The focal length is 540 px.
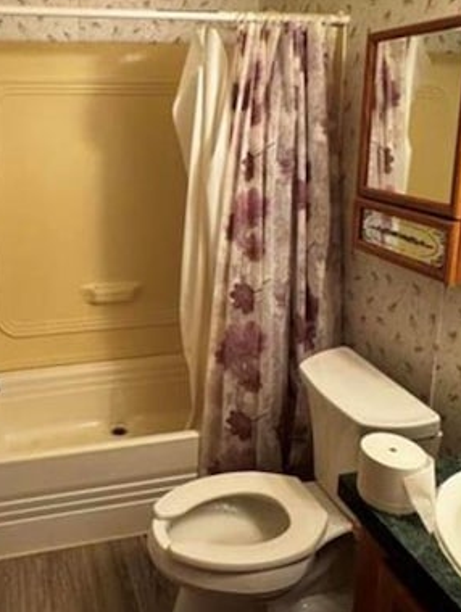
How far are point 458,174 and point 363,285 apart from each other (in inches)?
24.4

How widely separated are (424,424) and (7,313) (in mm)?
1771

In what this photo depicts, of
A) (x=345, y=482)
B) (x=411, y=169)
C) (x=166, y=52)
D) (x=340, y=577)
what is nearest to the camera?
(x=345, y=482)

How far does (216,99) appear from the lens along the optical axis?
1.76 m

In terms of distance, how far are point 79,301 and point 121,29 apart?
4.25 ft

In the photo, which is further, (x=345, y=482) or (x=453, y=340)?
(x=453, y=340)

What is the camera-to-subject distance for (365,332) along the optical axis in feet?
6.38

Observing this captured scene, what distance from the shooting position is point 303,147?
5.84 feet

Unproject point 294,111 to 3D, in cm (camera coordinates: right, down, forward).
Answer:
(20, -65, 174)

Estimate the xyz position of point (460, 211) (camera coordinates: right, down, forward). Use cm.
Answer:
(53, -24, 137)

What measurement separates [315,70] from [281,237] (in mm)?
564

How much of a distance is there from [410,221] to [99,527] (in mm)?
1474

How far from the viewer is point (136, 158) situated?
8.01 feet

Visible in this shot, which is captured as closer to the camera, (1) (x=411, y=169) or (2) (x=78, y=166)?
(1) (x=411, y=169)

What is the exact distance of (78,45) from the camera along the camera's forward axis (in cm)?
214

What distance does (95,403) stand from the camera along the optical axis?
2.59 meters

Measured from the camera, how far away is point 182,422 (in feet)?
8.77

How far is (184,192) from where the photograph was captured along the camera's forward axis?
2.59 m

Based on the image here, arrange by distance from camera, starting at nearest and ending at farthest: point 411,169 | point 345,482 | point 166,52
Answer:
point 345,482
point 411,169
point 166,52

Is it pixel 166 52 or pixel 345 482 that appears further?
pixel 166 52

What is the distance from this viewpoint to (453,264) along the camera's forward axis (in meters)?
1.41

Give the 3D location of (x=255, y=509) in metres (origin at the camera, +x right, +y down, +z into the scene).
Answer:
(0.05, 0.59, 1.81)

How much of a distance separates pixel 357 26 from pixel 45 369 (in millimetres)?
1949
